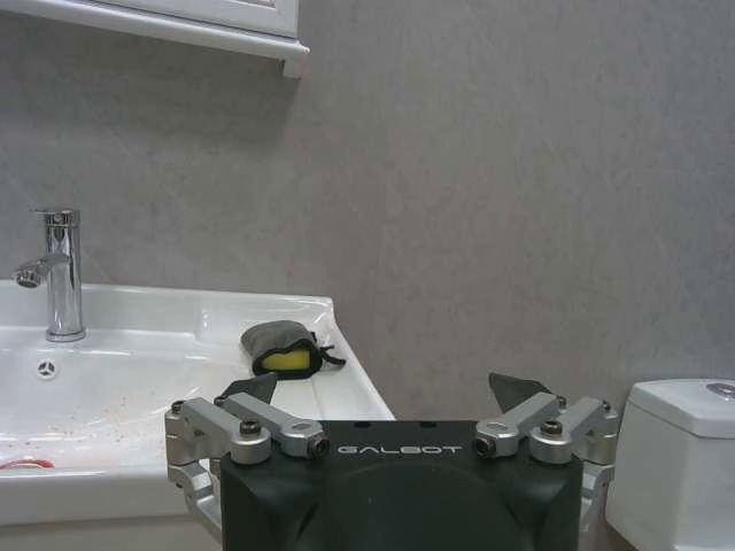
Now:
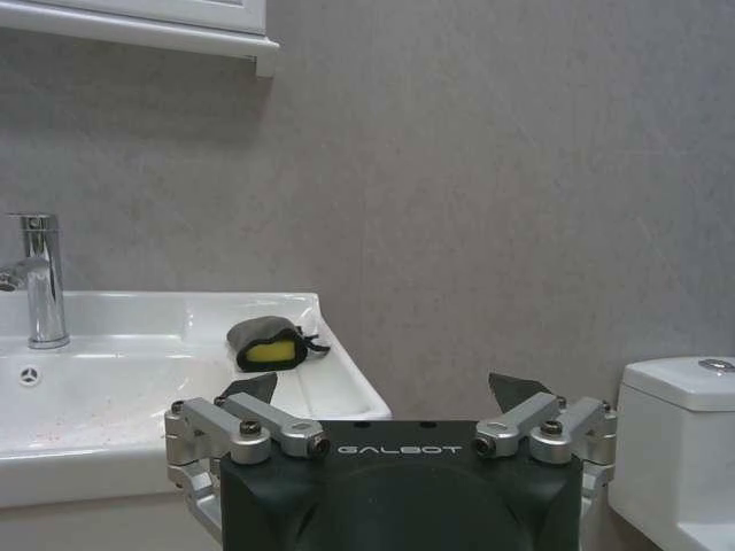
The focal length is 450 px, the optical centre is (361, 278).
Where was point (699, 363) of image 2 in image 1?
[708, 386]
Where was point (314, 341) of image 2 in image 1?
[329, 352]
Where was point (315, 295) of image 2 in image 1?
[329, 300]
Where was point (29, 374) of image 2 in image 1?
[46, 368]
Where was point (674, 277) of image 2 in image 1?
[689, 298]
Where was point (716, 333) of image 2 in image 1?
[726, 356]
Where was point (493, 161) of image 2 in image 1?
[515, 173]
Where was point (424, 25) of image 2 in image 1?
[455, 32]
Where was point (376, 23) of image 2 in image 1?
[406, 28]
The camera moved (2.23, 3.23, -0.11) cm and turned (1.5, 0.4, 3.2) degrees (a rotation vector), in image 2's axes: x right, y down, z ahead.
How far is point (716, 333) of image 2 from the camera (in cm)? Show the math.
Same point in image 1: (726, 356)
Lens distortion: small
Corrected for the turn = (726, 356) rotated by (-1.5, -0.4, -3.2) degrees = (726, 347)
Disparity in y = 347 - 333 = 14 px
Pixels from centre = 347 - 278 = 69 px
Depth = (focal length · move down - pixels from centre · move ahead) / disparity = (450 · 3.23 - 69 · (-0.11)) / 14 = (1453.5 - (-7.59)) / 14 = 1461.09 / 14 = 104.4 cm
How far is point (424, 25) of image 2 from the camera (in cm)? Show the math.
Same point in image 1: (455, 32)
Lens distortion: small
Corrected for the turn = (455, 32) rotated by (-1.5, -0.4, -3.2) degrees = (437, 43)
Disparity in y = 43 - 25 = 18 px
Pixels from centre = 43 - 278 = -235 px
Depth = (focal length · move down - pixels from centre · move ahead) / disparity = (450 · 3.23 - (-235) · (-0.11)) / 18 = (1453.5 - 25.85) / 18 = 1427.65 / 18 = 79.3 cm
